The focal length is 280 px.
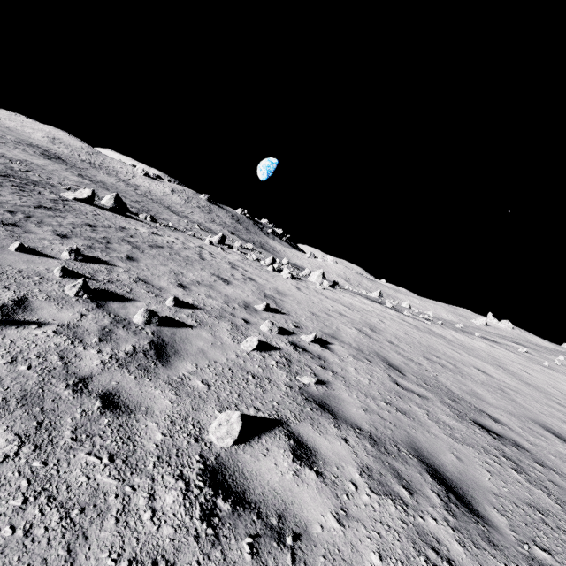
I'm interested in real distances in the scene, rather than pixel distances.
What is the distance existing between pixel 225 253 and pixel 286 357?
17562mm

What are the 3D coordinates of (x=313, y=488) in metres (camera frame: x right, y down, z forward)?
(0.29, 1.93, 2.66)

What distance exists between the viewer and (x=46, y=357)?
3049mm

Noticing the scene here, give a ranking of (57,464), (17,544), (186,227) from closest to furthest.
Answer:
(17,544), (57,464), (186,227)

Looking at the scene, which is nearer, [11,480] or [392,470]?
[11,480]

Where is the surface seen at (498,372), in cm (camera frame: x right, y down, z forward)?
(854, 356, 1123)

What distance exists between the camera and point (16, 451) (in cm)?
200

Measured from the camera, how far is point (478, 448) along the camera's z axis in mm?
4727

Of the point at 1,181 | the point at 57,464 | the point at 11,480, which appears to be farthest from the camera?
the point at 1,181

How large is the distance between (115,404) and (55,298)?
272 centimetres

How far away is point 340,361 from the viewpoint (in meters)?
6.43

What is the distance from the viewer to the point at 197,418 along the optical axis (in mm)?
2994

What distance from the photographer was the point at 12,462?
6.31ft

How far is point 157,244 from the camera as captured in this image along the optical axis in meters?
13.8

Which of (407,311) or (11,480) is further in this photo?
(407,311)

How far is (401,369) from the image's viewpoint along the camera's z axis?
7523 mm

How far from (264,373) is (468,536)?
2.94 meters

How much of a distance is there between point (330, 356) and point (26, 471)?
17.7ft

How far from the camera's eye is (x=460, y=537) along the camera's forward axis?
274cm

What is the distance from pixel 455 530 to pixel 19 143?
73.6m

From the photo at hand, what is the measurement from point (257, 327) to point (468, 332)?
18.7m

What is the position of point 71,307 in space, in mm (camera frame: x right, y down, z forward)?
(-3248, 373, 4340)

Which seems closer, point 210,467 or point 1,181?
point 210,467
